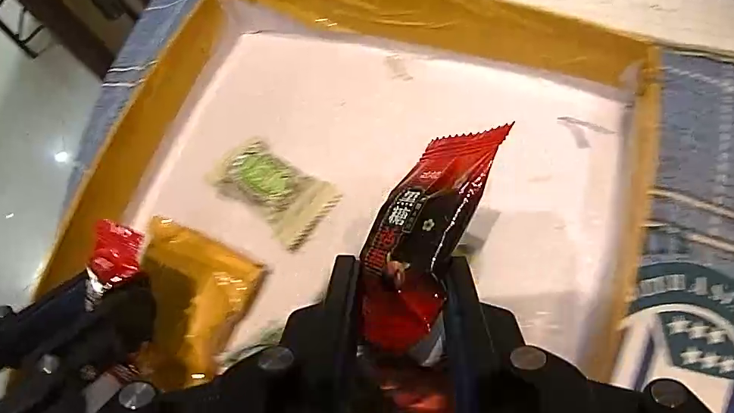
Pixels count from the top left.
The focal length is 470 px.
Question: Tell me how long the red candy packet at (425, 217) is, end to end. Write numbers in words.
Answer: six centimetres

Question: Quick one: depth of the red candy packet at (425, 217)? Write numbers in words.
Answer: eleven centimetres

